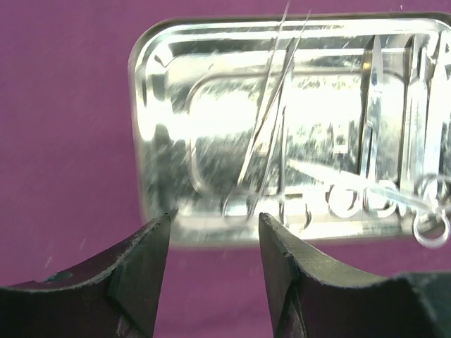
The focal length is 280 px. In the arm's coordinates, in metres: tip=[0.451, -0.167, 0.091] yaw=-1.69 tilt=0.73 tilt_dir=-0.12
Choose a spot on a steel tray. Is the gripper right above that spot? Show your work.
Steel tray: at (196, 70)
Going straight down, the gripper lands at: (218, 193)
Error right in the picture ≈ -0.017 m
Error up in the picture ≈ 0.093 m
Picture right, in the arm's axes = (cos(yaw), sin(yaw)) = (cos(-1.69), sin(-1.69)) = (-0.119, -0.993)
Picture up, in the arm's axes = (-sin(yaw), cos(yaw)) = (0.993, -0.119)
Move = error right · picture right + error up · picture up = -0.017 · (-0.119, -0.993) + 0.093 · (0.993, -0.119) = (0.094, 0.006) m
Target = tip + move = (0.451, -0.167) + (0.094, 0.006) = (0.545, -0.161) m
Distance to move = √(0.094² + 0.006²) = 0.094 m
Lined up (within 0.02 m)? 0.094 ≥ 0.02, so no
